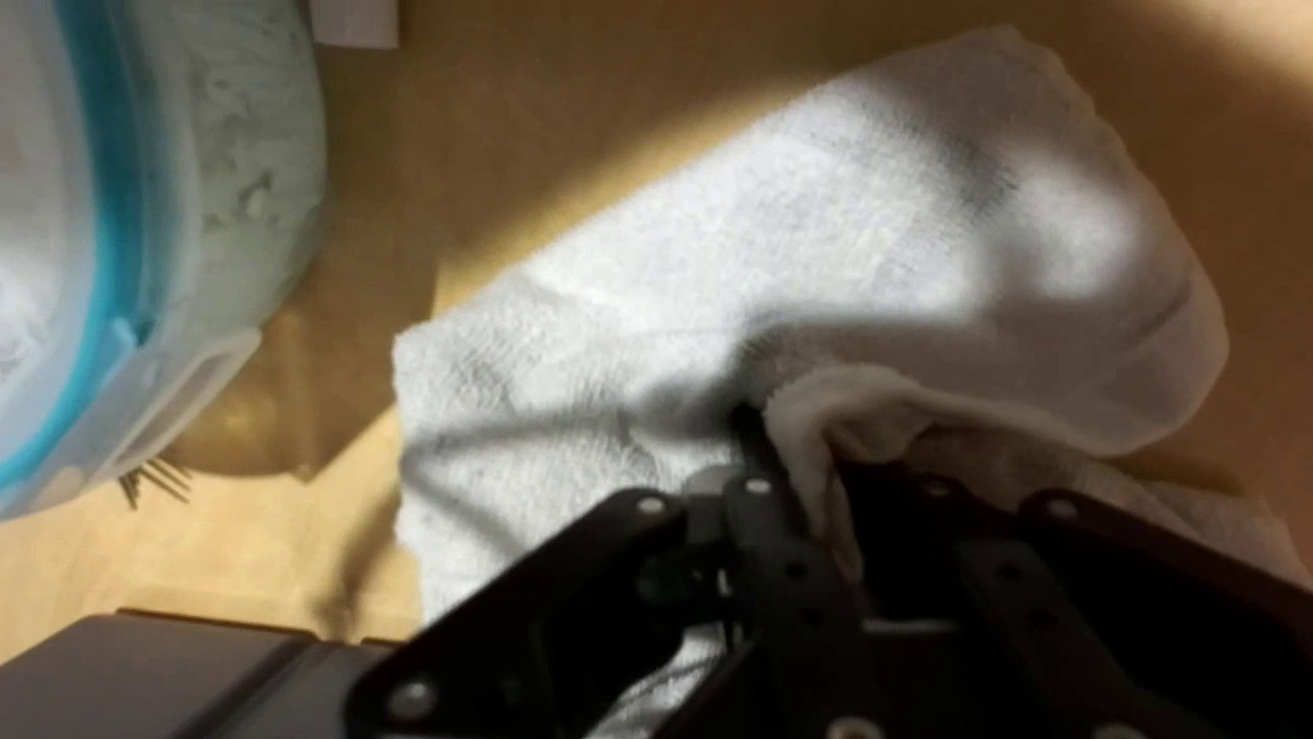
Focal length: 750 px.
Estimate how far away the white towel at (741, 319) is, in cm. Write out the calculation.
Actual span ≈ 17.4 cm
Edge pixels: (398, 406), (1169, 212)
Span in pixels = √((1169 − 398)² + (406 − 212)²) = 795 px
Distance = focal length × actual span / span in pixels = 750 × 17.4 / 795 = 16.4 cm
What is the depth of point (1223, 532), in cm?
16.6
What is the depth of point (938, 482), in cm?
12.8
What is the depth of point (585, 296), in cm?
18.2
